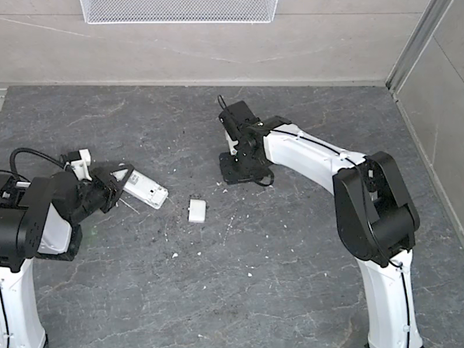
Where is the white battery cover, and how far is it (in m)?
(196, 212), 0.970 m
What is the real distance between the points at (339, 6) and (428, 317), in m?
0.719
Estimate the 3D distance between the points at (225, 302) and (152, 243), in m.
0.193
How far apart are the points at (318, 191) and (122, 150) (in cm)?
48.7
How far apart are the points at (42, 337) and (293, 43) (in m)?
0.908
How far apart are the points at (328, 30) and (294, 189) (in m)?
0.433
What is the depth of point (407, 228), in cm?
57.9
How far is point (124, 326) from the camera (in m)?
0.822
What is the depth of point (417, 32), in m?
1.117
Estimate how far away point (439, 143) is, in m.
1.099
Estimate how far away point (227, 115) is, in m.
0.856
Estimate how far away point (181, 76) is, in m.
1.247
